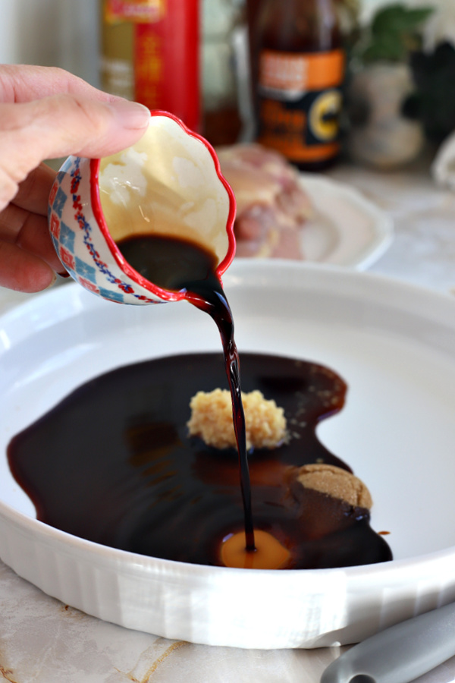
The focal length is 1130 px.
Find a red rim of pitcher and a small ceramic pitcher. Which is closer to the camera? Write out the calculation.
Red rim of pitcher: pixel (116, 249), depth ≈ 38.6 cm
Small ceramic pitcher: pixel (139, 207), depth ≈ 43.9 cm
Compare the depths: 38.6 < 43.9
Closer: red rim of pitcher
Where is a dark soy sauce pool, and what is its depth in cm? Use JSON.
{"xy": [172, 471], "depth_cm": 44.8}
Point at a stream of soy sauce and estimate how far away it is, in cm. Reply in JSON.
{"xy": [208, 298], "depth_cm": 42.6}
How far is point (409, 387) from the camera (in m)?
0.511
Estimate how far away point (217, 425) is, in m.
0.463
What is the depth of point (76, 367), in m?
0.518
